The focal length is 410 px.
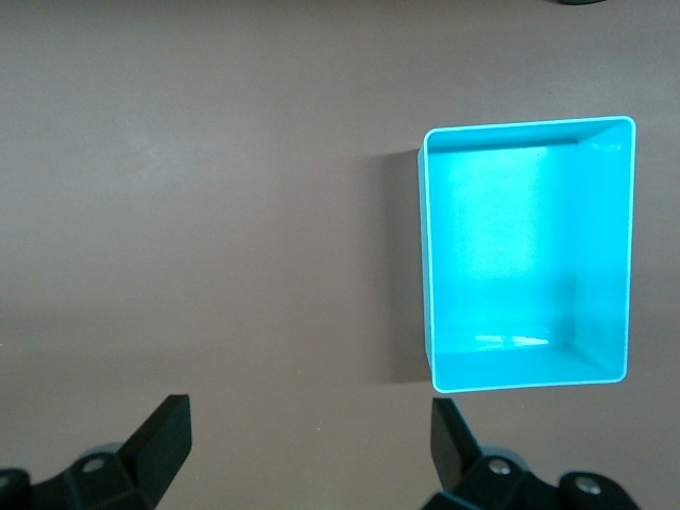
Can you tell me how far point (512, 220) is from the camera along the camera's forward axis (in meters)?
0.580

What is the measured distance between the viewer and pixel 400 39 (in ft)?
1.792

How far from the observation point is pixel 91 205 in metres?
0.584

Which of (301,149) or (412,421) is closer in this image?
(301,149)

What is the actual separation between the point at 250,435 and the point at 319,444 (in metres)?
0.108

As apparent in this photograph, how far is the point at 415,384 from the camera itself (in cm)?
61.8

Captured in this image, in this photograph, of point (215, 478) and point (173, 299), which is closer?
point (173, 299)

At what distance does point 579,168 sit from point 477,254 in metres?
0.182

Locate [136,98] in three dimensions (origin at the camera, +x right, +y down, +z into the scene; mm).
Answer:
(-284, -218, 561)

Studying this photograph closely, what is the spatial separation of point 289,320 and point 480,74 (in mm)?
433

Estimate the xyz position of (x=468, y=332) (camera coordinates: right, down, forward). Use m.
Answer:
(0.185, 0.111, 0.605)

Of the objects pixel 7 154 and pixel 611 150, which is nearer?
pixel 611 150

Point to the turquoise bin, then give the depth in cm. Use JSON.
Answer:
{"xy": [498, 255], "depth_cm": 58.8}

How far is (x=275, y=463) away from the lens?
639mm

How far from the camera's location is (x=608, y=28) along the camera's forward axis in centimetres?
54.0

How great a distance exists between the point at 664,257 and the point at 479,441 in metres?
0.381

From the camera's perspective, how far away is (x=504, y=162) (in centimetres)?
56.8

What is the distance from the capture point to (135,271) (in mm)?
597
